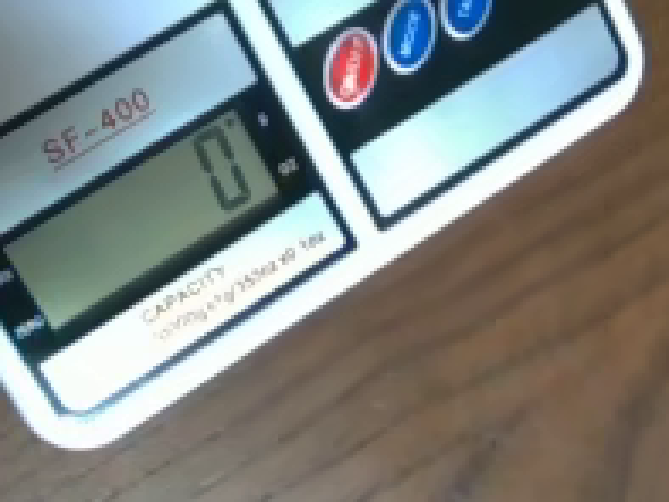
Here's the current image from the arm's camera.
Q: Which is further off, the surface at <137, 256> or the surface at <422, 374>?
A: The surface at <422, 374>
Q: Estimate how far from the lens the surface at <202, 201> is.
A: Approx. 211 mm
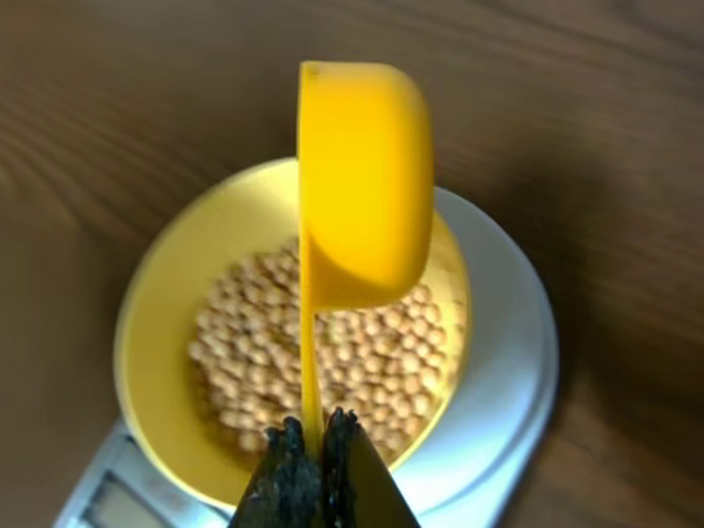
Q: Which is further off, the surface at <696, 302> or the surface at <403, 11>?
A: The surface at <403, 11>
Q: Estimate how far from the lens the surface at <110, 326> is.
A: Approx. 297 mm
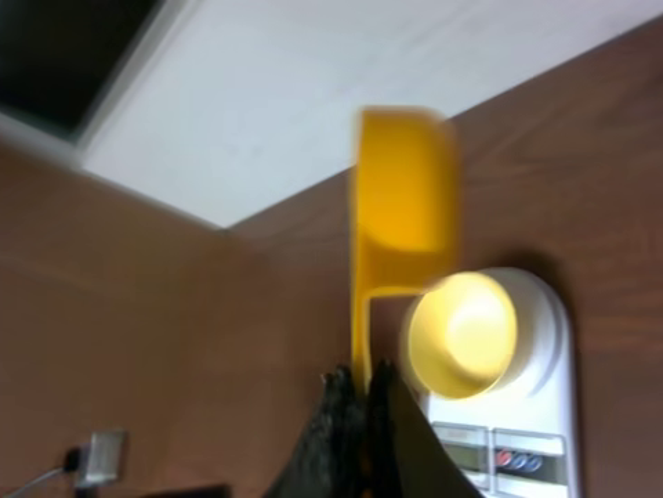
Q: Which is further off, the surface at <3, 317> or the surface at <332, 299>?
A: The surface at <3, 317>
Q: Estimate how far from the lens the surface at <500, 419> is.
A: Approx. 413 mm
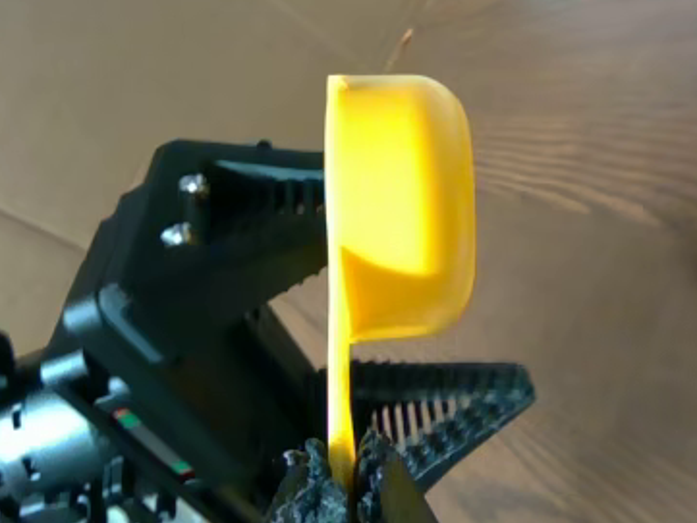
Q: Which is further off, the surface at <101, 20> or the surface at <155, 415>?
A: The surface at <101, 20>
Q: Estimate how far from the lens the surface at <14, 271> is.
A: Approx. 721 mm
